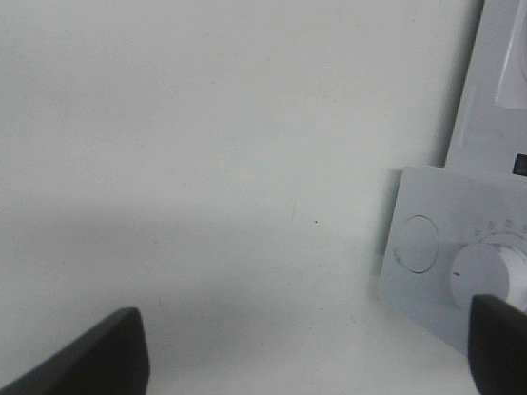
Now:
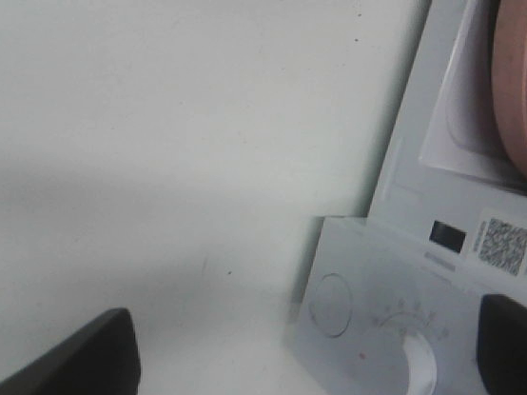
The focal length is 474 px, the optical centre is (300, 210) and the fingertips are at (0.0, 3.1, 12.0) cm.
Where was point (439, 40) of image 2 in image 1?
out of view
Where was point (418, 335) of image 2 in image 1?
[512, 248]
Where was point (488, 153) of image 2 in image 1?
out of view
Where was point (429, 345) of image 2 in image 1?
[525, 255]
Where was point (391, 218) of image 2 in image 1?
[470, 161]
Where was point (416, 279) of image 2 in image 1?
[506, 199]
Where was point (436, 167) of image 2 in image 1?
[512, 108]
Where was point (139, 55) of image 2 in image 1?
out of view
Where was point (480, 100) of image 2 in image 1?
out of view
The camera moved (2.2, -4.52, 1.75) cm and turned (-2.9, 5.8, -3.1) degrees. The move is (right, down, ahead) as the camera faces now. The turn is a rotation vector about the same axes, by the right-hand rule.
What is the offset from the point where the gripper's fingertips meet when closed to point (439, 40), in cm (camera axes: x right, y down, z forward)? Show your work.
Same point in image 1: out of view, so can't triangulate
Depth ≈ 28.1 cm
Right of the camera ≈ 8.1 cm
Down from the camera ≈ -10.0 cm
From the fingertips = (right, down, depth) - fingertips = (8.1, -10.0, 28.1) - (0.0, 3.1, 12.0) = (8.1, -13.1, 16.1) cm
Between the fingers? no
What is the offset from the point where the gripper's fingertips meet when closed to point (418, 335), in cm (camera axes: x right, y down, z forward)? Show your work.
Same point in image 1: (512, 248)
Lens distortion: small
With the camera's turn undone = (512, 248) rotated by (2.9, -5.8, 3.1) degrees = (455, 233)
Parallax in y = 233 - 335 = -102 px
Pixels from centre = 233 - 210 = 23 px
Depth = (focal length × move down - pixels from centre × move ahead) / parallax = (474 × (-4.52) - 23 × 1.75) / (-102) = (-2142.48 - 40.25) / (-102) = -2182.73 / (-102) = 21.4 cm
Right of the camera = (x - centre x) × depth / focal length = (418 - 300) × 21.4 / 474 = 5.3 cm
Down from the camera = (y - centre y) × depth / focal length = (335 - 210) × 21.4 / 474 = 5.6 cm
From the fingertips = (right, down, depth) - fingertips = (5.3, 5.6, 21.4) - (0.0, 3.1, 12.0) = (5.3, 2.5, 9.4) cm
Between the fingers? no
